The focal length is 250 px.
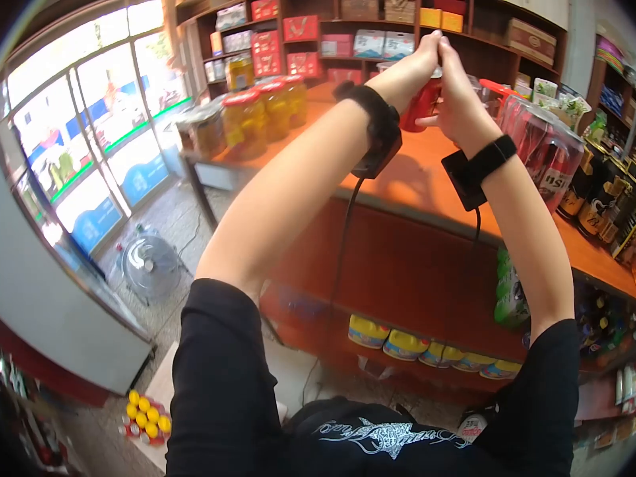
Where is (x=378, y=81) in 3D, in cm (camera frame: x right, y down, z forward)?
(5.1, -13.7, 17.6)

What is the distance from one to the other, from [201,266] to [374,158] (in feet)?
0.622

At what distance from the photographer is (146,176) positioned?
2.441 m

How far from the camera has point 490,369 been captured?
2.190 feet

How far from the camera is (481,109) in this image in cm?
16.5

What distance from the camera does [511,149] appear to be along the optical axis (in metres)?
0.162

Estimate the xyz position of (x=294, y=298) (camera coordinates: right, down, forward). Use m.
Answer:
(-0.104, 0.262, 1.038)

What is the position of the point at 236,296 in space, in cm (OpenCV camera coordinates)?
(-6.2, 4.3, 17.3)

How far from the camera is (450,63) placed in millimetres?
171

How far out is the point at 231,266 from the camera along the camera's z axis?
0.177m

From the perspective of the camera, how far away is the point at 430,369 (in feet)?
3.227

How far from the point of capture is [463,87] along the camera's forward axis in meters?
0.168

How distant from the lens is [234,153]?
44.4 cm
